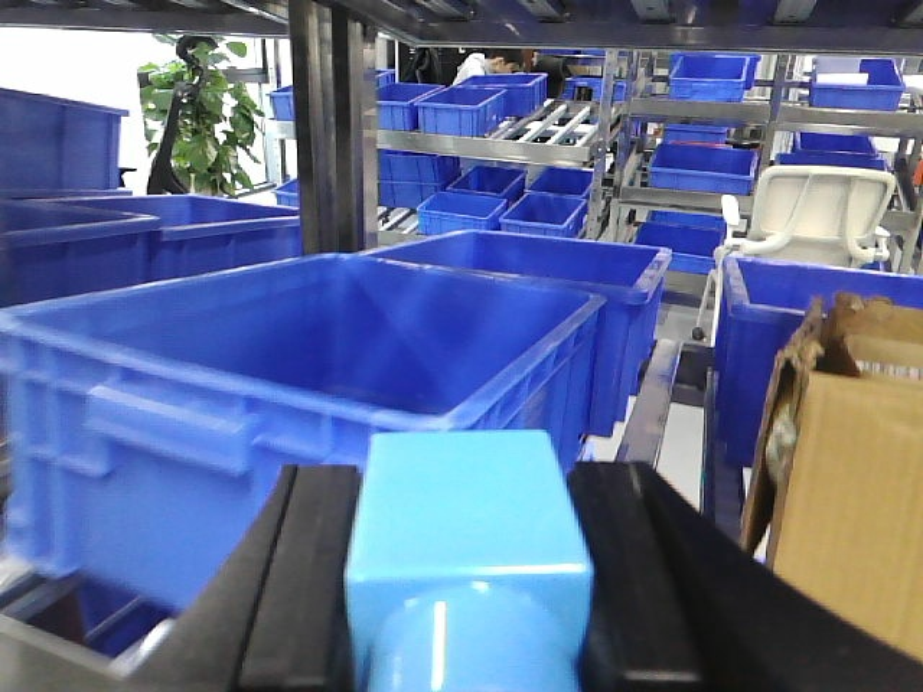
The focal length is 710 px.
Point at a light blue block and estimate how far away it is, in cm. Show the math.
Location: (469, 544)
Opposite edges: (348, 561), (589, 561)
Size in pixels = 589 - 348 = 241 px
True size: about 2.9 cm
Distance = focal length * true size / size in pixels = 710 * 2.9 / 241 = 8.5 cm
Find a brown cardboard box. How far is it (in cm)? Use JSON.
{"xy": [838, 464], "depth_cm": 35.4}
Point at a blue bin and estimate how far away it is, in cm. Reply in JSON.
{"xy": [165, 397], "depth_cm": 35.6}
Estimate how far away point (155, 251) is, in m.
0.96
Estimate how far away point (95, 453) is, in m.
0.39
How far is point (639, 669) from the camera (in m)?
0.07
